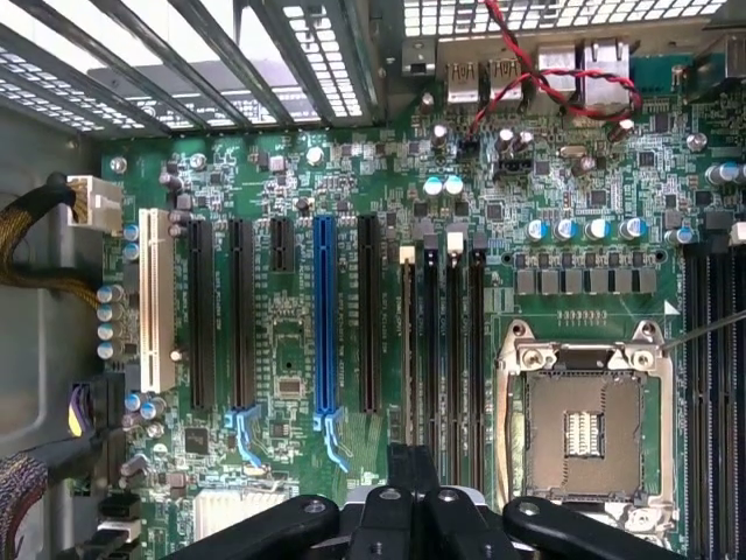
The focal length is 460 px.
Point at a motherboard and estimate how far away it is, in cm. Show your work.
Location: (328, 296)
Endpoints: (99, 311), (735, 304)
Apparent size = √((735 - 99)² + (311 - 304)²) = 636 px
Physical size ≈ 29.2 cm
Distance from the camera = focal length · physical size / apparent size = 460 · 29.2 / 636 = 21.1 cm
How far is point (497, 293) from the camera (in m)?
0.212
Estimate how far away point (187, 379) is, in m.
0.227
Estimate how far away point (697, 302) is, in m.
0.197
